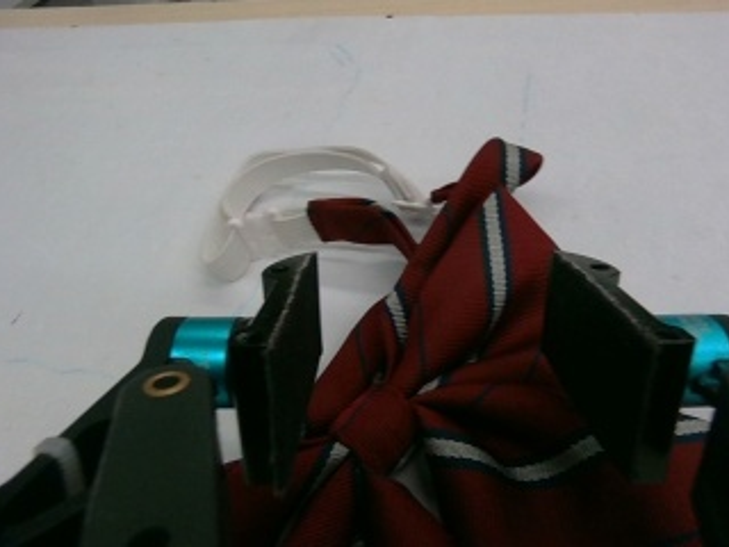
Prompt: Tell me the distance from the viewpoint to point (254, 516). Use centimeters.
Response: 8.4

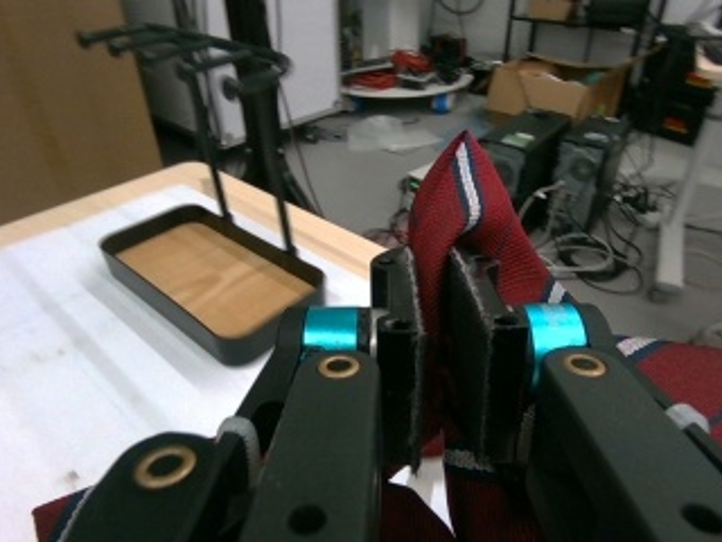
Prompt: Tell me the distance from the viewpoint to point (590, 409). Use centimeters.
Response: 5.9

